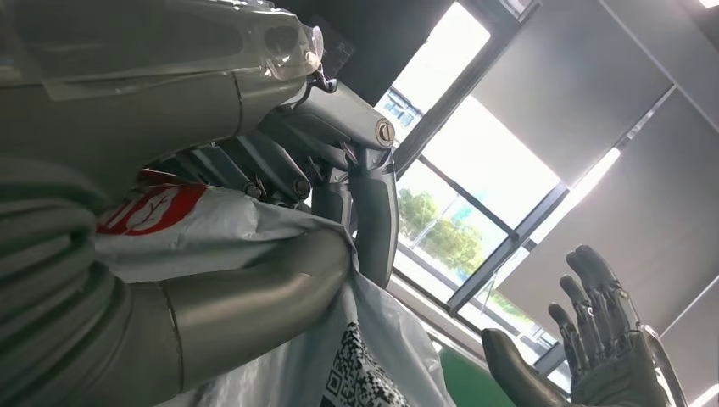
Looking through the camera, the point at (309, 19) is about 0.3 m away.
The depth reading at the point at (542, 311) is 3.2 m.
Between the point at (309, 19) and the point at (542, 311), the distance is 3.5 m.
